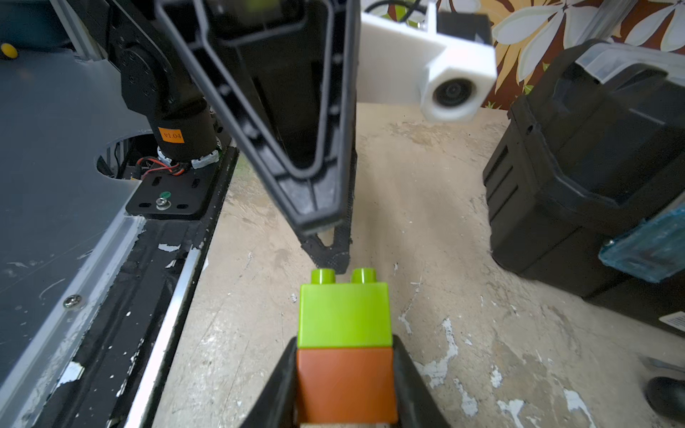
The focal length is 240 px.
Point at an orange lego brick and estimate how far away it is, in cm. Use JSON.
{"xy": [346, 391], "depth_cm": 7.4}
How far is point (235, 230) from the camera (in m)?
0.256
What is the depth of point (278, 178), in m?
0.068
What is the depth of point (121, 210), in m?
0.245
